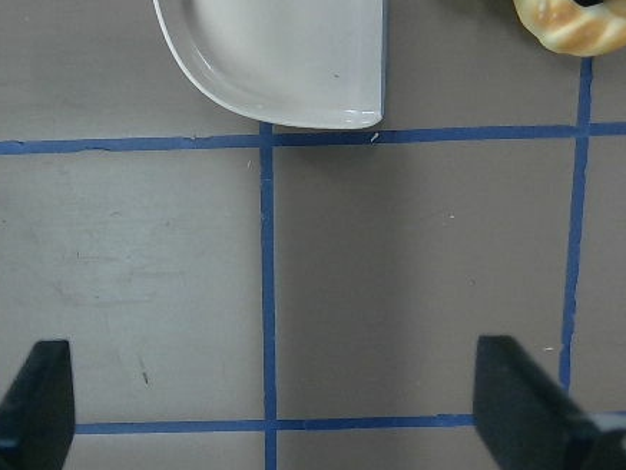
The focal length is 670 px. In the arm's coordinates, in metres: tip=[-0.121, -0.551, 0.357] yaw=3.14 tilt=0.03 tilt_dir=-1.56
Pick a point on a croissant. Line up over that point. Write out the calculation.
Croissant: at (567, 26)
Spot straight below the gripper: (251, 151)
Gap right in the image ≈ 0.221 m
Gap up in the image ≈ 0.087 m
Image right, in the arm's axes = (cos(yaw), sin(yaw)) = (cos(3.14), sin(3.14)) = (-1.000, 0.002)
Image up, in the arm's axes = (-sin(yaw), cos(yaw)) = (-0.002, -1.000)
Move = gap right × image right + gap up × image up = 0.221 × (-1.000, 0.002) + 0.087 × (-0.002, -1.000) = (-0.221, -0.087) m
New position = tip + move = (-0.121, -0.551) + (-0.221, -0.087) = (-0.342, -0.638) m
Distance to move = √((-0.221)² + (-0.087)²) = 0.238 m
Lined up to begin with (within 0.02 m)? 0.238 ≥ 0.02, so no
